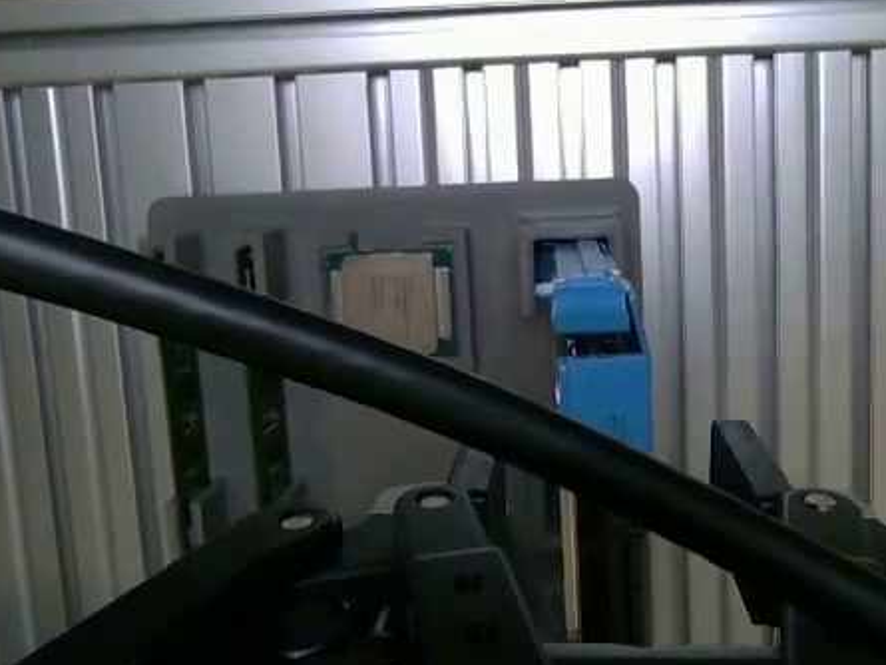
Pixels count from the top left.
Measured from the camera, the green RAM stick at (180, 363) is 13 inches away.
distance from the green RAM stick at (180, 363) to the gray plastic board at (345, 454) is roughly 3 inches
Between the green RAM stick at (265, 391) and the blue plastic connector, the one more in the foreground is the blue plastic connector.
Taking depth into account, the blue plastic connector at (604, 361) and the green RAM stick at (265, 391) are 8 inches apart.
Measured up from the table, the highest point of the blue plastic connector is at 7 inches.
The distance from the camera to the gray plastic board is 13 inches.
